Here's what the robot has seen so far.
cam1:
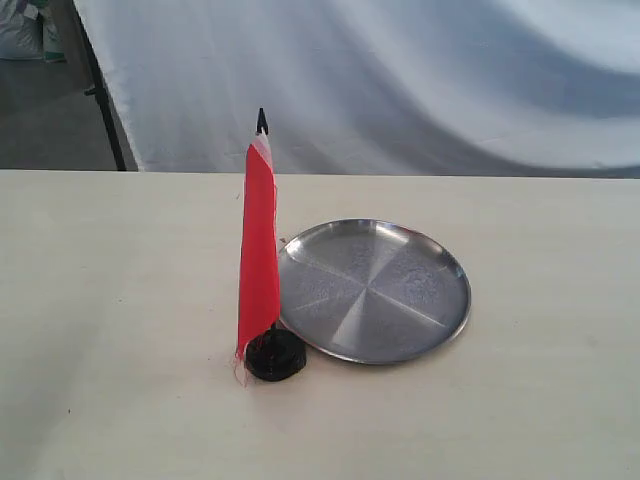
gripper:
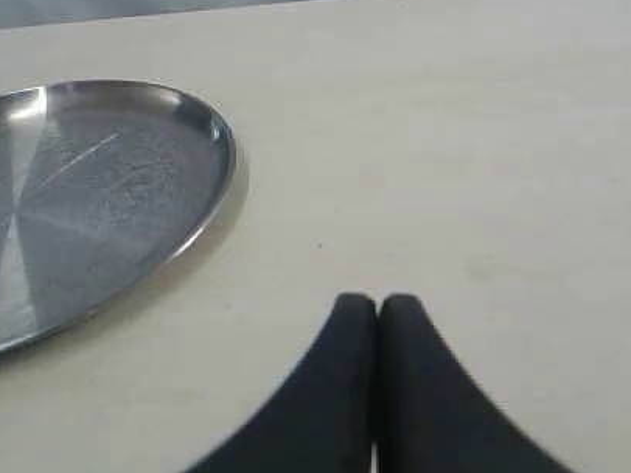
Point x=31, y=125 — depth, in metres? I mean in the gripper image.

about 0.496 metres

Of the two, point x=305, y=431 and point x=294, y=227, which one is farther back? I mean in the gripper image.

point x=294, y=227

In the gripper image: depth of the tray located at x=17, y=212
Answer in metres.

about 0.429 metres

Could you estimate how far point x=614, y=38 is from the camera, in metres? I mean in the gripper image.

about 0.504 metres

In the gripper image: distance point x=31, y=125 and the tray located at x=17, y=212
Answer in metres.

about 0.090 metres

